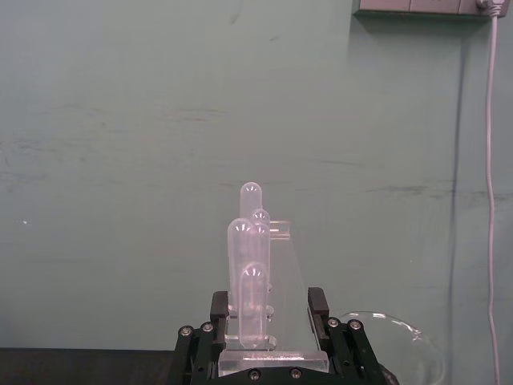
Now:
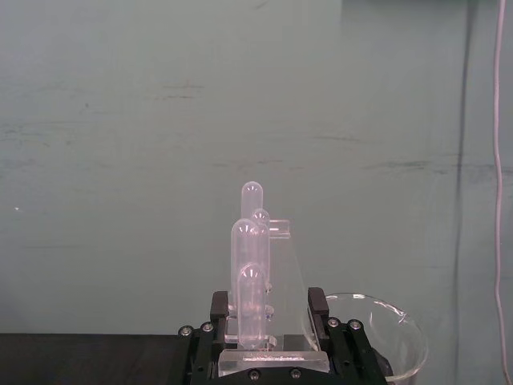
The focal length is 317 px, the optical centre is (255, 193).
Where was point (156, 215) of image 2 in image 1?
[164, 232]
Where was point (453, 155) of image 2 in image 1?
[448, 181]
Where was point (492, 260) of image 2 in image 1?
[485, 281]
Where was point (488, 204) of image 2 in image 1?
[481, 228]
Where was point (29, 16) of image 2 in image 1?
[53, 39]
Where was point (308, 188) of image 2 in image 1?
[312, 209]
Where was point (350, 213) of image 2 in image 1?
[352, 234]
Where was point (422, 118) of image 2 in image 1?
[420, 146]
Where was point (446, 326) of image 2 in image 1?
[441, 346]
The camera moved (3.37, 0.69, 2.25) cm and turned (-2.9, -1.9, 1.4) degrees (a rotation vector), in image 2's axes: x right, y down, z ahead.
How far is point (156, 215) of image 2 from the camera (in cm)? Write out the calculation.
Same point in image 1: (164, 232)
Lens distortion: small
Corrected for the turn = (164, 232) rotated by (2.9, 1.9, -1.4) degrees = (176, 218)
Parallax in x = 176 - 156 = 20 px
Pixels from centre = 176 - 255 = -79 px
Depth = (focal length * move right - pixels from centre * move ahead) / parallax = (317 * 3.37 - (-79) * 2.25) / 20 = (1068.29 - (-177.75)) / 20 = 1246.04 / 20 = 62.3 cm
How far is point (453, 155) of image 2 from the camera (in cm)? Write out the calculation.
Same point in image 1: (448, 181)
Lens distortion: small
Corrected for the turn = (448, 181) rotated by (2.9, 1.9, -1.4) degrees = (463, 159)
Parallax in x = 463 - 453 = 10 px
Pixels from centre = 463 - 255 = 208 px
Depth = (focal length * move right - pixels from centre * move ahead) / parallax = (317 * 3.37 - 208 * 2.25) / 10 = (1068.29 - 468) / 10 = 600.29 / 10 = 60.0 cm
